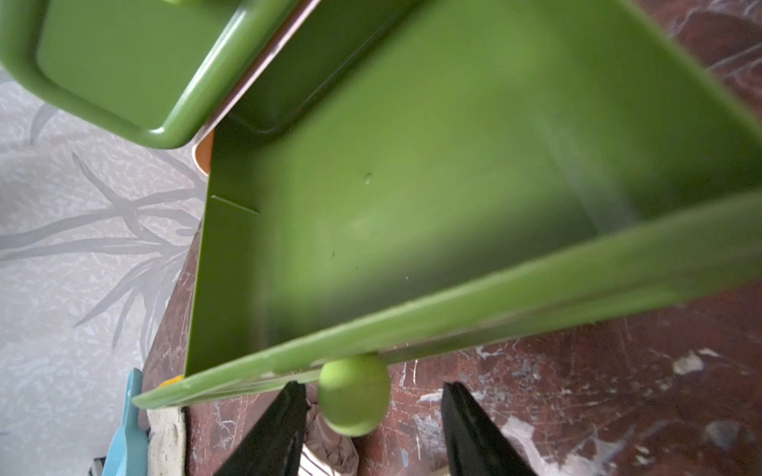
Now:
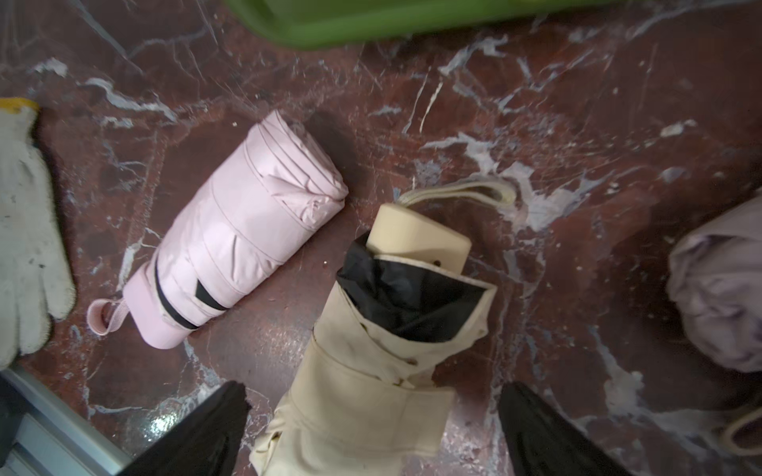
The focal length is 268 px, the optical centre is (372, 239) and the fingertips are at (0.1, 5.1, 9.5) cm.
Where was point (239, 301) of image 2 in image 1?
out of view
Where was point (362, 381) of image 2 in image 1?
out of view
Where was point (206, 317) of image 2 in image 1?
out of view
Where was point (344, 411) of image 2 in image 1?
out of view
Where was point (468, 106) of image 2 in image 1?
[449, 354]
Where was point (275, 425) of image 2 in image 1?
out of view
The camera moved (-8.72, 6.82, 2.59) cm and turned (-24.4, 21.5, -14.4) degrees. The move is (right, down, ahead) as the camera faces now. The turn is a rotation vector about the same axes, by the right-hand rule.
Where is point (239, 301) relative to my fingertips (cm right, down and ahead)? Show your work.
In image 1: out of view, so can't triangulate
Depth ~ 18.7 cm
Right of the camera ~ -9.3 cm
Down from the camera ~ 4.0 cm
From the fingertips = (right, down, depth) - fingertips = (-9.3, 4.0, 18.7) - (0.1, 5.1, 9.5) = (-9.4, -1.1, 9.2) cm
Between the fingers? no
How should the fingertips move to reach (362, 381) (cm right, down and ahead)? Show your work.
In image 1: out of view, so can't triangulate
Depth ~ 11.3 cm
Right of the camera ~ -0.4 cm
Down from the camera ~ 5.6 cm
From the fingertips = (right, down, depth) - fingertips = (-0.4, 5.6, 11.3) - (0.1, 5.1, 9.5) = (-0.5, 0.5, 1.8) cm
Between the fingers? maybe
